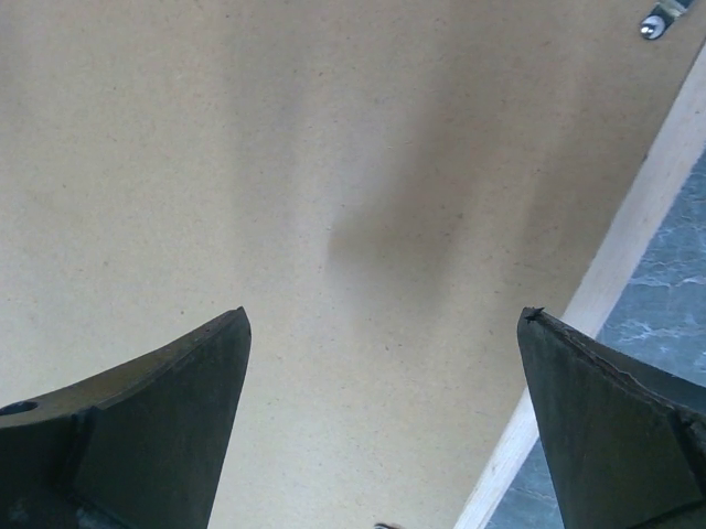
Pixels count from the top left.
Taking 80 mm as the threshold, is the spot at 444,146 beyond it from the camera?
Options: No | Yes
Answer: Yes
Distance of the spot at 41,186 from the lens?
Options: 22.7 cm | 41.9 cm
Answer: 22.7 cm
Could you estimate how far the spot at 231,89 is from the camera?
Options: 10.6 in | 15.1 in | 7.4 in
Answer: 7.4 in
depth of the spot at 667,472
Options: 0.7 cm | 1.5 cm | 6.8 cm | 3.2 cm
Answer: 6.8 cm
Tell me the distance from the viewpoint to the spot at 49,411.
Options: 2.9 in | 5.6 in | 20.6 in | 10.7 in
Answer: 2.9 in
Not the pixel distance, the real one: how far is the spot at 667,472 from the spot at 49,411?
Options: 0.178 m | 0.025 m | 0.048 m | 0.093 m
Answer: 0.093 m
